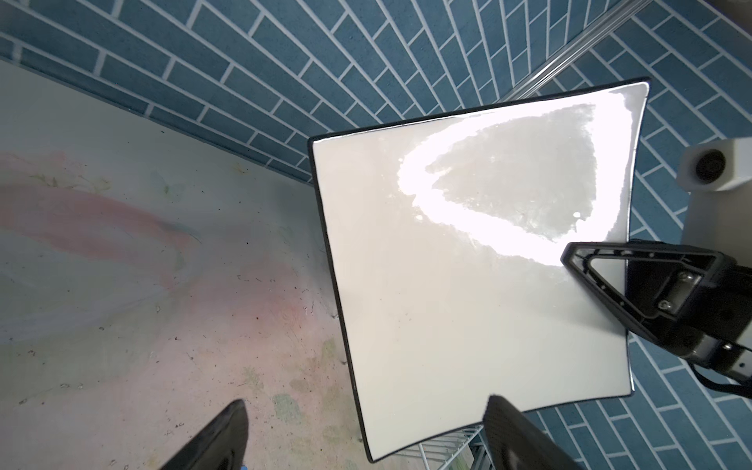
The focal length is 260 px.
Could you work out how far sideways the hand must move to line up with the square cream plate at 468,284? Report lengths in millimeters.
68 millimeters to the right
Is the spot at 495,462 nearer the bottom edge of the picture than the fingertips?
yes
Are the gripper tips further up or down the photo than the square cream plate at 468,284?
down
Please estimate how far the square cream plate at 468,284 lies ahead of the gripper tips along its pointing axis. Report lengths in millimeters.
82 millimeters
